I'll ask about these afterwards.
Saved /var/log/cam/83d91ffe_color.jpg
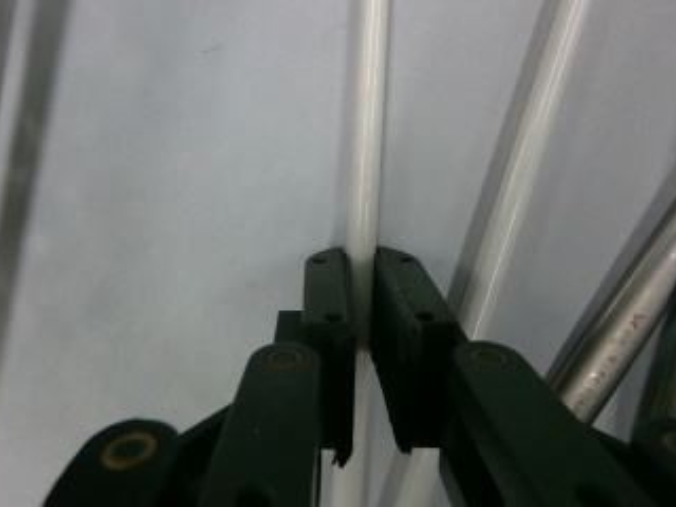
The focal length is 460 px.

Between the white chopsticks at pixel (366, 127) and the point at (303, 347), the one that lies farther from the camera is the white chopsticks at pixel (366, 127).
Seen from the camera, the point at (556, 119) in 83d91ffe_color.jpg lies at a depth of 0.099 metres.
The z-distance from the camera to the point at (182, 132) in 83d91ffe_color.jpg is 0.101 metres.
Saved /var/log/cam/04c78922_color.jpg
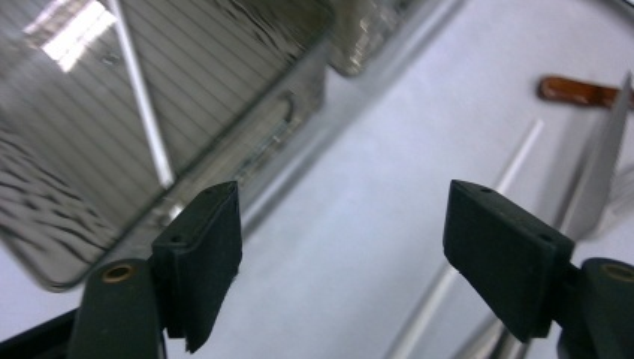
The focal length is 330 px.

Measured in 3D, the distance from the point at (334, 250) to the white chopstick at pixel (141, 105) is 0.150 metres.
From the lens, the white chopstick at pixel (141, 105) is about 0.203 metres away.
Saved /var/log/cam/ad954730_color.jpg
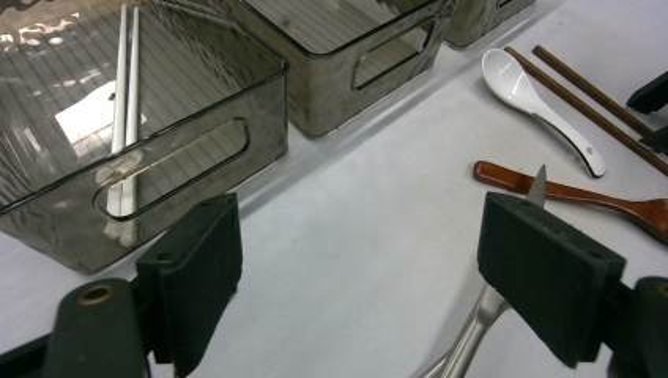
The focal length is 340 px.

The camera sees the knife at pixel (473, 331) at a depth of 0.185 metres.
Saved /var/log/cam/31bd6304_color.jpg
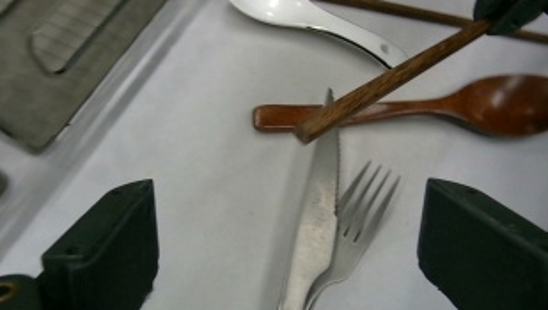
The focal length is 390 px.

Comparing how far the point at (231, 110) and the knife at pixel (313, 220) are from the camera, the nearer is the knife at pixel (313, 220).
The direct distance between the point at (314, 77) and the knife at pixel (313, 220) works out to 0.098 metres.
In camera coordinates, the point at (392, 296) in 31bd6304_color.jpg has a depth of 0.188 metres.
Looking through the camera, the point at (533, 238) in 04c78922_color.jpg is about 0.067 metres away.
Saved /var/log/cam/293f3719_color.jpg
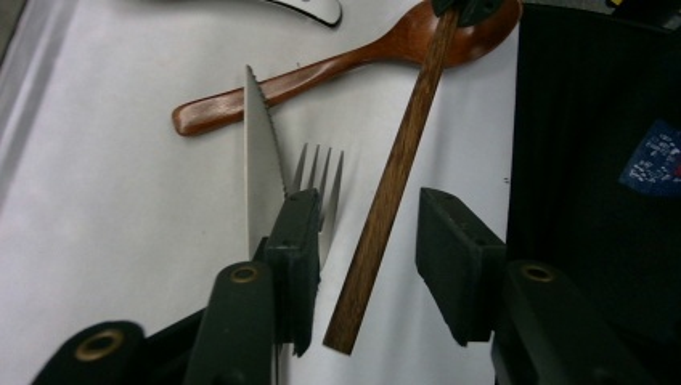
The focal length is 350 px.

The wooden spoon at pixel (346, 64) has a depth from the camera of 0.172 metres.
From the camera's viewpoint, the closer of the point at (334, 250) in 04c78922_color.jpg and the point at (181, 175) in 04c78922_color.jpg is the point at (181, 175) in 04c78922_color.jpg.
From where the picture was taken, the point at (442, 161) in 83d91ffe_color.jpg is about 0.102 metres away.
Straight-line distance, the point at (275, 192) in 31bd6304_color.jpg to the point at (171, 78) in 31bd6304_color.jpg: 0.097 metres.
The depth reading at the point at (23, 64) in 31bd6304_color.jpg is 0.174 metres.
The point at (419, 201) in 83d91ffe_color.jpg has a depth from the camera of 0.104 metres.
